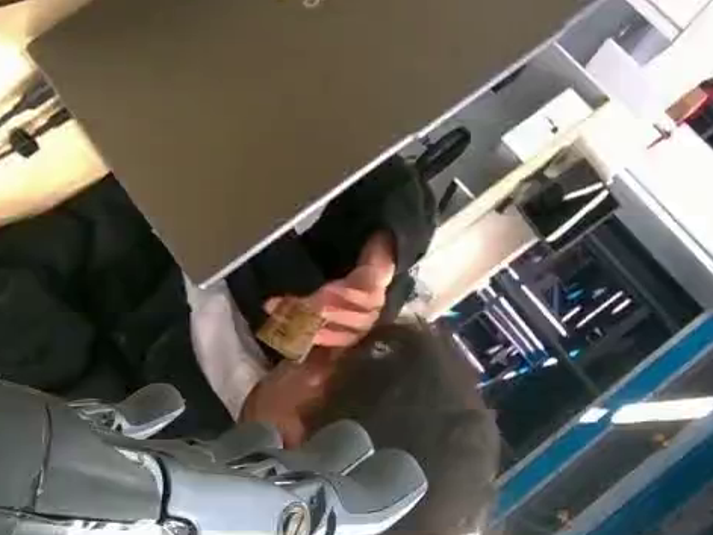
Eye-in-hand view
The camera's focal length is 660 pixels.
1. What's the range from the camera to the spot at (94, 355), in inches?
23.1
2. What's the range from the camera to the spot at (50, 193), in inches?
24.2
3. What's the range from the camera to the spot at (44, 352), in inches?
21.7
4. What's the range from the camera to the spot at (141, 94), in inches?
15.4
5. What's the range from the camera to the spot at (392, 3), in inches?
15.4
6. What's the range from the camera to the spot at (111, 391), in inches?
22.8
